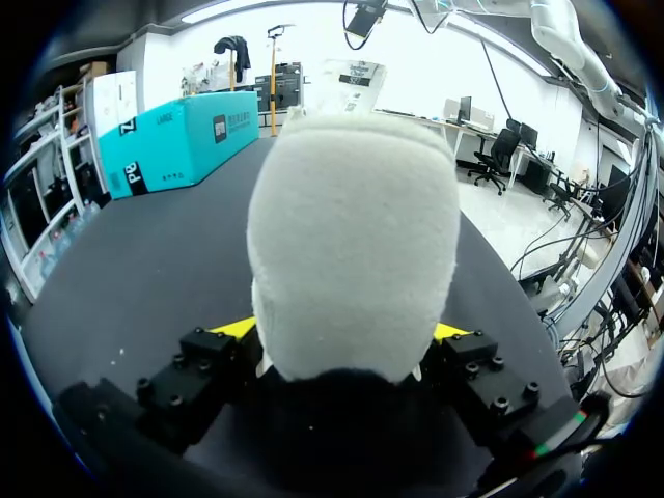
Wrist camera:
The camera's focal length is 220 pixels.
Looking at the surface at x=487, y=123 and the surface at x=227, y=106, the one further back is the surface at x=487, y=123.
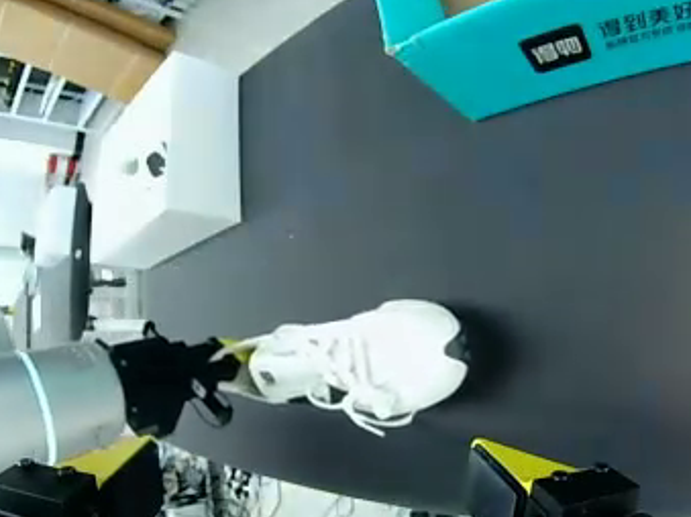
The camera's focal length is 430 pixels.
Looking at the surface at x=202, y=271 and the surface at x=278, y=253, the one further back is the surface at x=202, y=271.
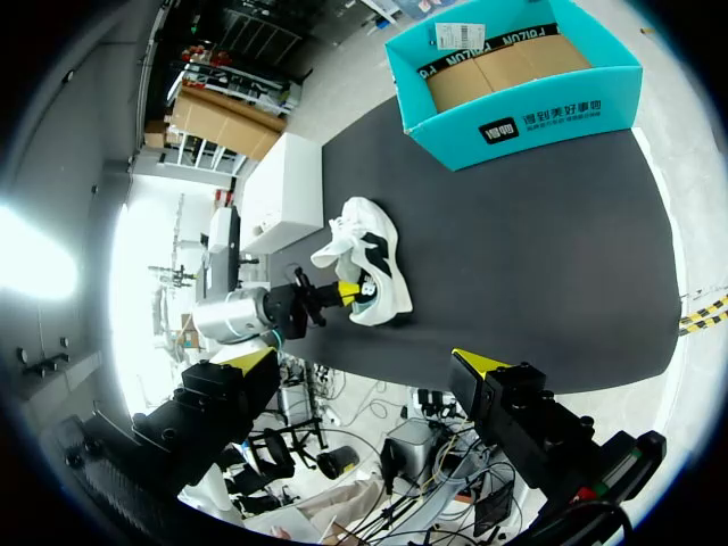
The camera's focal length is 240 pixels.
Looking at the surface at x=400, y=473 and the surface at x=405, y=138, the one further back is the surface at x=400, y=473.
